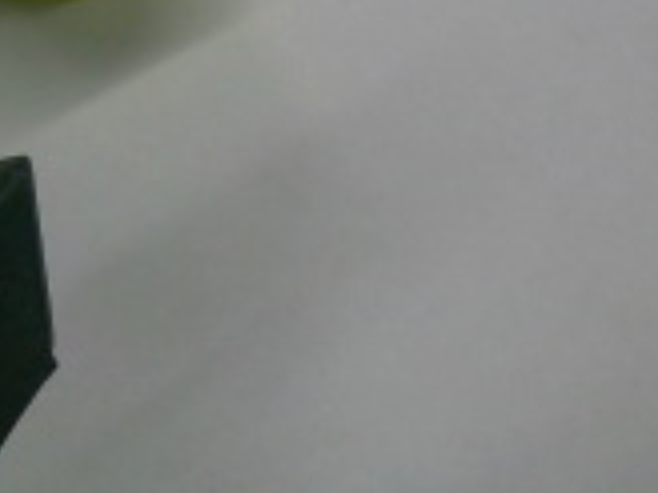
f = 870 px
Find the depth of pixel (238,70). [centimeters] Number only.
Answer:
18.7
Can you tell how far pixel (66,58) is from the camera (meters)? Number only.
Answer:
0.178
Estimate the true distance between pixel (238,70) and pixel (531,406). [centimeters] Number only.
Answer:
9.3
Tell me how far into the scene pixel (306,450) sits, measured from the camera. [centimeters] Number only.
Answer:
16.1
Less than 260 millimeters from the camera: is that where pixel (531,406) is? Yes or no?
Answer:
Yes
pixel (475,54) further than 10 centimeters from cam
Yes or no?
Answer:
Yes
